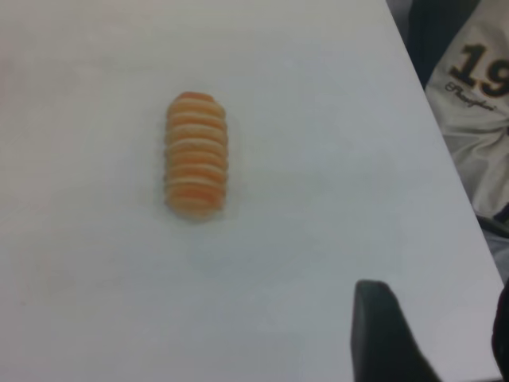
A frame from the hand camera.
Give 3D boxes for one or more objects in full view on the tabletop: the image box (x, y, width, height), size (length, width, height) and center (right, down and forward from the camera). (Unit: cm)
orange striped bread roll: [165, 92, 62, 127], [13.6, 5.9, 4.2], [-5.8, -3.4, 49.0] cm

